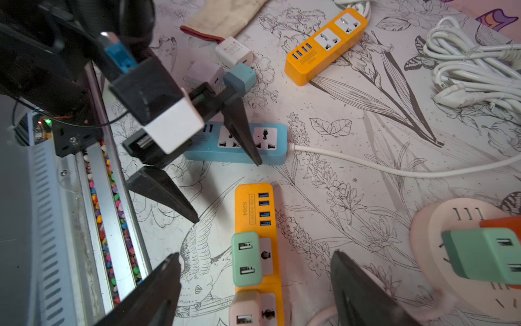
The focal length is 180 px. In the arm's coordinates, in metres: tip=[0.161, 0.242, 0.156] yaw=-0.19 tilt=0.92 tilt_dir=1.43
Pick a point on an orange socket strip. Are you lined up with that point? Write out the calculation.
Orange socket strip: at (339, 35)
Where the gripper would land if lowered vertically: (261, 261)
Gap right in the image ≈ 0.134 m
Gap up in the image ≈ 0.326 m
Image right, in the arm's axes = (cos(yaw), sin(yaw)) = (cos(-0.19), sin(-0.19)) = (0.982, -0.189)
Image up, in the arm's axes = (-sin(yaw), cos(yaw)) = (0.189, 0.982)
Move = gap right × image right + gap up × image up = 0.134 × (0.982, -0.189) + 0.326 × (0.189, 0.982) = (0.193, 0.295) m
Goal = tip + move = (0.161, 0.242) + (0.193, 0.295) = (0.354, 0.537) m
Distance to move = √(0.193² + 0.295²) = 0.353 m
Lined up (within 0.02 m)? 0.353 ≥ 0.02, so no
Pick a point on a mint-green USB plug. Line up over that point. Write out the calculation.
Mint-green USB plug: at (247, 264)
Where the gripper would land if lowered vertically: (261, 261)
Gap right in the image ≈ -0.013 m
Gap up in the image ≈ -0.002 m
Image right, in the arm's axes = (cos(yaw), sin(yaw)) = (cos(-0.19), sin(-0.19)) = (0.982, -0.189)
Image up, in the arm's axes = (-sin(yaw), cos(yaw)) = (0.189, 0.982)
Move = gap right × image right + gap up × image up = -0.013 × (0.982, -0.189) + (-0.002) × (0.189, 0.982) = (-0.013, 0.000) m
Goal = tip + move = (0.161, 0.242) + (-0.013, 0.000) = (0.148, 0.242) m
Distance to move = √((-0.013)² + 0.000²) = 0.013 m
Already lined up (within 0.02 m)? 0.013 < 0.02, so yes
